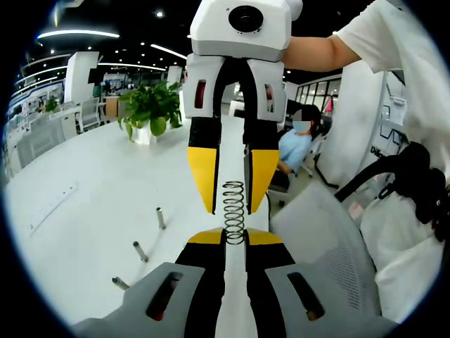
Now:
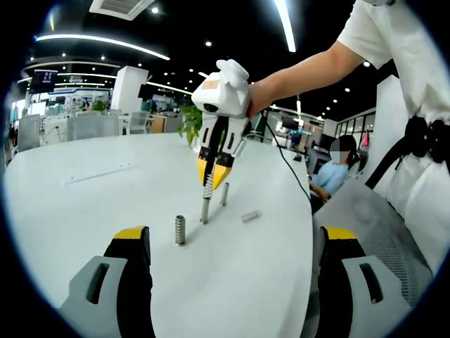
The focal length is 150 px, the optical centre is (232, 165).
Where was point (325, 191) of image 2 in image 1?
[287, 166]
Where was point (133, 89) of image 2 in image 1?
[84, 76]
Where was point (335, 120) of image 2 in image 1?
[296, 83]
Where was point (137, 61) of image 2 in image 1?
[86, 45]
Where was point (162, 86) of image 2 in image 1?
[114, 65]
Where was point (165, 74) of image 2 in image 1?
[116, 51]
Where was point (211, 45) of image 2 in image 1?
[163, 15]
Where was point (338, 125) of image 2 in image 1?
[299, 88]
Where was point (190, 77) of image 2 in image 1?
[142, 50]
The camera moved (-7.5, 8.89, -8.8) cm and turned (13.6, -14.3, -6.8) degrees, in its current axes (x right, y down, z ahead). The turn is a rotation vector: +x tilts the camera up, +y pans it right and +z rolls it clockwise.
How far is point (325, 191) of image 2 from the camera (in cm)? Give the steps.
In image 1: (287, 166)
Lens distortion: too large to triangulate
Depth ≈ 91.6 cm
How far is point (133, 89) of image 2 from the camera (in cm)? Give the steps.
In image 1: (84, 76)
Lens distortion: too large to triangulate
Depth ≈ 417.5 cm
